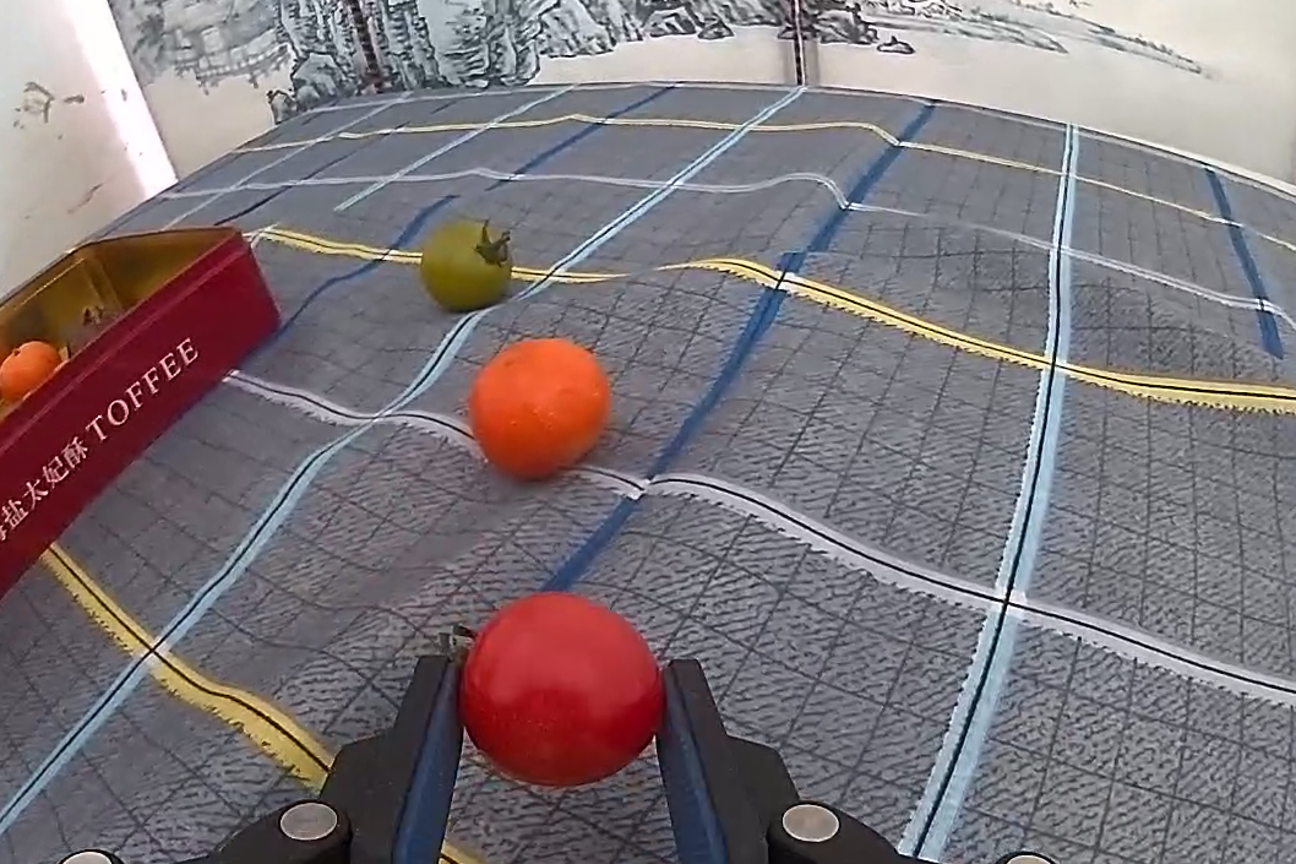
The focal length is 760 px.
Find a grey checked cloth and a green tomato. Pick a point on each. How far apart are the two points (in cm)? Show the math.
Grey checked cloth: at (981, 449), depth ≈ 19.4 cm
Green tomato: at (467, 265), depth ≈ 28.7 cm
Difference in the image plane ≈ 17.5 cm
Depth difference = 28.7 - 19.4 = 9.3 cm
Total distance = sqrt(difference in the image plane^2 + depth difference^2) = sqrt(17.5^2 + 9.3^2) = 19.8 cm
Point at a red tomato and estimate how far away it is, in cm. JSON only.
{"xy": [559, 688], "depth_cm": 10.4}
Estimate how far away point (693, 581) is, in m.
0.180
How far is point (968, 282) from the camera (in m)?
0.254
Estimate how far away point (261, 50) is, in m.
0.834
